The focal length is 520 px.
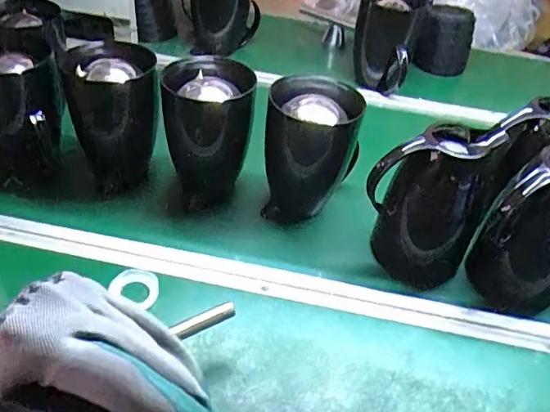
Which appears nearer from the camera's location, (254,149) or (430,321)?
(430,321)

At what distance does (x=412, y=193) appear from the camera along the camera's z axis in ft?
2.178

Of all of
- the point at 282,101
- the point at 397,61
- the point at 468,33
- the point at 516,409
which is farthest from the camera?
the point at 468,33

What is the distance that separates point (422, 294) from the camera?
2.293ft

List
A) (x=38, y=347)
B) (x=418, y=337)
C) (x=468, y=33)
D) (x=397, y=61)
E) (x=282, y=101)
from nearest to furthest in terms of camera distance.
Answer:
(x=38, y=347), (x=418, y=337), (x=282, y=101), (x=397, y=61), (x=468, y=33)

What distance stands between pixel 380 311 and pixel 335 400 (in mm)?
151

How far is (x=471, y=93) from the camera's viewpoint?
1.346 m

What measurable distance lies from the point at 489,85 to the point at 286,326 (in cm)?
100.3

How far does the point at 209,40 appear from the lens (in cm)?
114.4

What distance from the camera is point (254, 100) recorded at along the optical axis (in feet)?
2.311

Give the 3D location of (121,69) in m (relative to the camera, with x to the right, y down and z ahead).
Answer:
(-0.220, -0.196, 0.744)

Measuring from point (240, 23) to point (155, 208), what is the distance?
0.493 m

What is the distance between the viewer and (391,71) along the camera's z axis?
3.570 feet

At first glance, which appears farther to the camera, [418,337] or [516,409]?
[418,337]

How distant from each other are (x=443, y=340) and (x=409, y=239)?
13.5 cm

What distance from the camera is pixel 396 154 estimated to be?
2.052 ft

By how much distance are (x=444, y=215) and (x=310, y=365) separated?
0.259m

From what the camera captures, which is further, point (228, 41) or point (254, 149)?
point (228, 41)

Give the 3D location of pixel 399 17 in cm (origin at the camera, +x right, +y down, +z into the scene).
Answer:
(25.0, -37.8, 103.7)

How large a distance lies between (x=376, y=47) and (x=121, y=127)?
20.91 inches

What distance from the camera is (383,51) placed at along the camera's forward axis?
1.051 meters

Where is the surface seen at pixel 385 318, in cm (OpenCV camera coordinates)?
(14.3, 14.6, 67.3)

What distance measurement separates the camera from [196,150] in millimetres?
791
